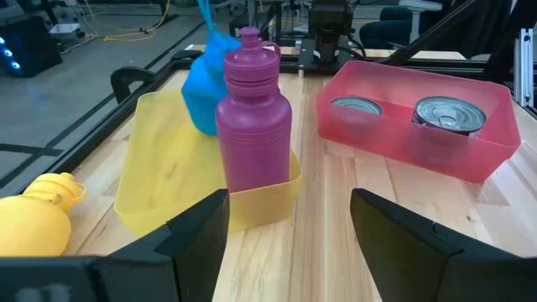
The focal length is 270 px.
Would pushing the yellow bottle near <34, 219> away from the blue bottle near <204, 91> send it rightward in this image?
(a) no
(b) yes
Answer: (a)
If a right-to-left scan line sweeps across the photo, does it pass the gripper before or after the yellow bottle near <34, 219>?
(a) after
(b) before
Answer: (b)
